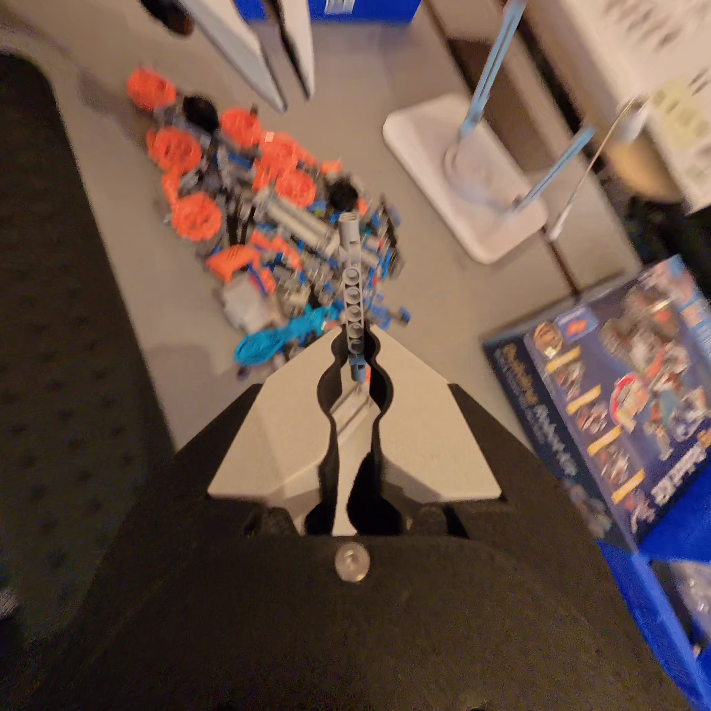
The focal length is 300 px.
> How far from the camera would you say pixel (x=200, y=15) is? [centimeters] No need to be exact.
14 cm.
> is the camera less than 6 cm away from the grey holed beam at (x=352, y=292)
No.
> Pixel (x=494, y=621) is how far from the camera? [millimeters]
43 mm.
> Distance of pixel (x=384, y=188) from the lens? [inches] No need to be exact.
14 in.
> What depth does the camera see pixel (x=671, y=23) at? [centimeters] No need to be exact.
21 cm.
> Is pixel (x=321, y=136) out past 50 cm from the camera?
No.
